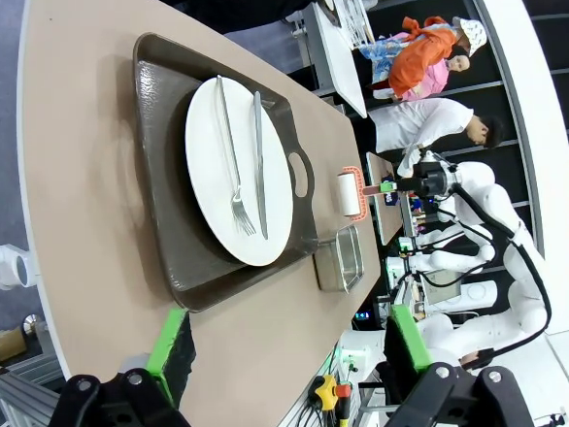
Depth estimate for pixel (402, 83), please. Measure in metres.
2.03
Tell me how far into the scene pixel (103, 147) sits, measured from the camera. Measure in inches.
11
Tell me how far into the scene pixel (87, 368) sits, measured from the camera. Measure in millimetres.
227
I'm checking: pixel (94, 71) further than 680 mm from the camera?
Nope.
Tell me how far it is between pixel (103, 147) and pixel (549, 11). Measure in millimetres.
4977
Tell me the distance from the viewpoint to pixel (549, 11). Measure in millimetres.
2928
